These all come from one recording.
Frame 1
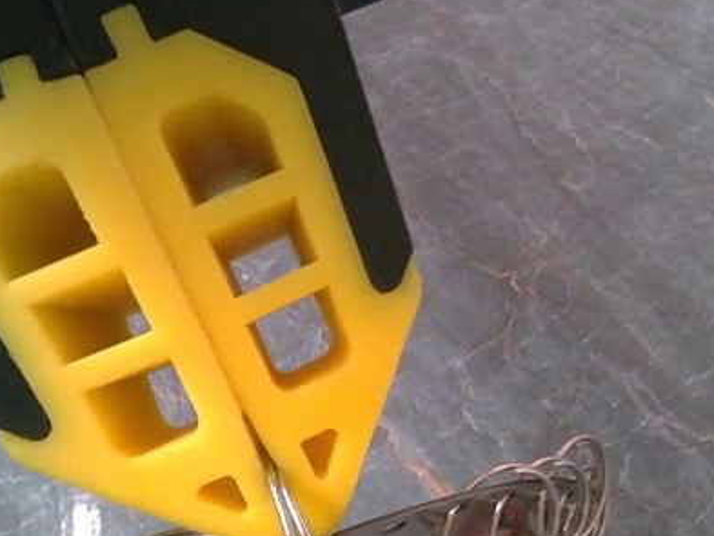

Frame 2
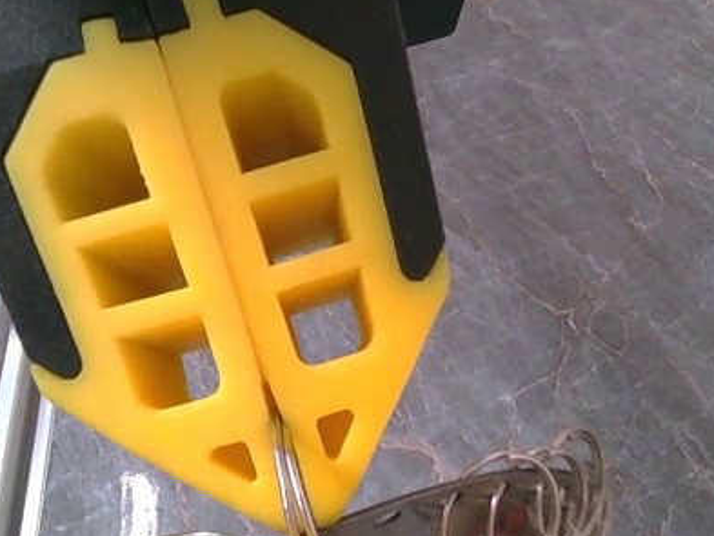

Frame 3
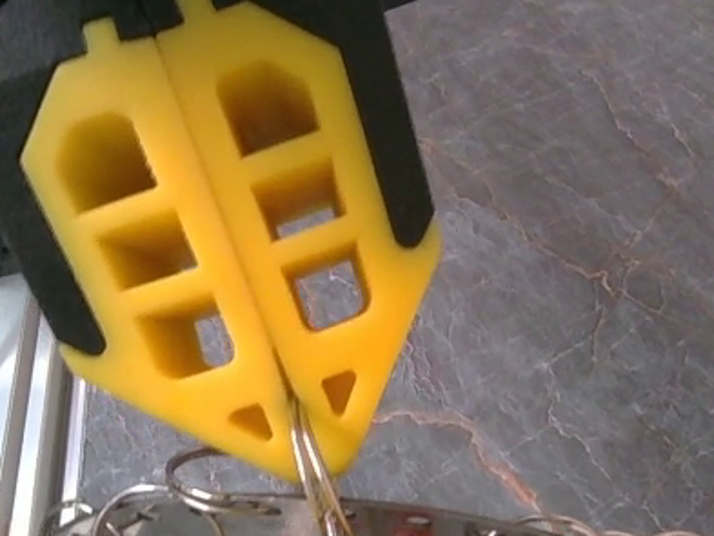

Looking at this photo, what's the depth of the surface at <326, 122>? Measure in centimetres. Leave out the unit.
8.7
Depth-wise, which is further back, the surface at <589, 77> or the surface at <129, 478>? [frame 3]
surface at <589, 77>
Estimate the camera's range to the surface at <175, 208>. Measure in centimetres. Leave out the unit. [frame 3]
8.6
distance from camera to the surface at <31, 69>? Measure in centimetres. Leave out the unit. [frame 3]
8.1
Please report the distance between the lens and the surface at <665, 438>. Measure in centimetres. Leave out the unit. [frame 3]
26.4
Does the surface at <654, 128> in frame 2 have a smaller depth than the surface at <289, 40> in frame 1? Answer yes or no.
no
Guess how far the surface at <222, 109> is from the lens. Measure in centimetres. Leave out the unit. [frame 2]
8.1
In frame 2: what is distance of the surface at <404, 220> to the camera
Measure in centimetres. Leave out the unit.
8.5
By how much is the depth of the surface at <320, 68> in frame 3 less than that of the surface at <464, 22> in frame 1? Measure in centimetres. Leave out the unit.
37.4
